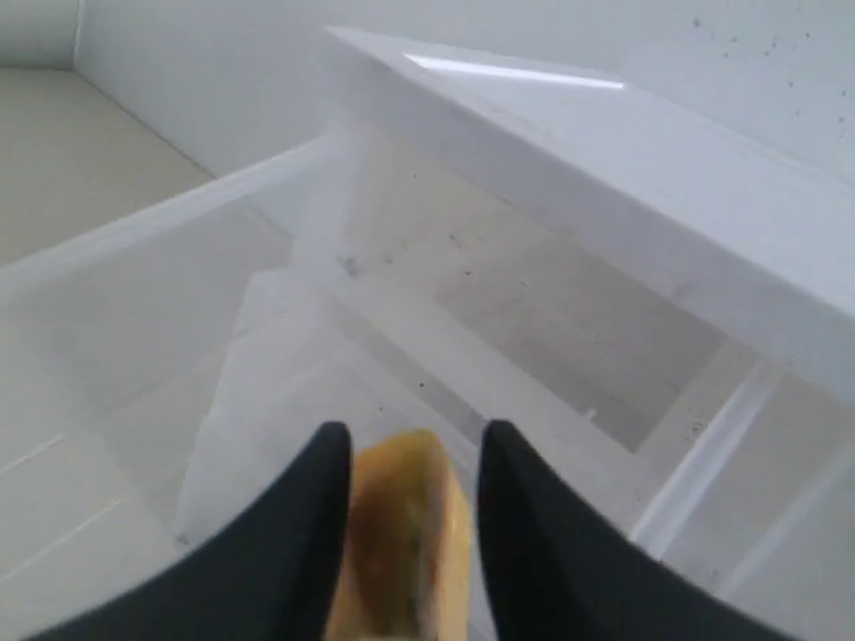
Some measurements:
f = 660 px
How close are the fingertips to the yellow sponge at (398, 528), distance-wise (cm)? 1.4 cm away.
